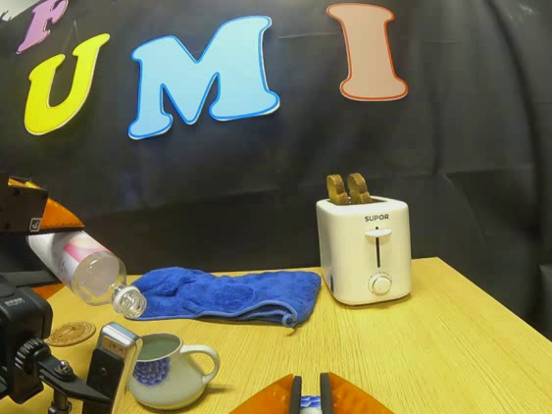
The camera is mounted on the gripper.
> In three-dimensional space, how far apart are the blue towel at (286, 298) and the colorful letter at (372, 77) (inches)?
21.6
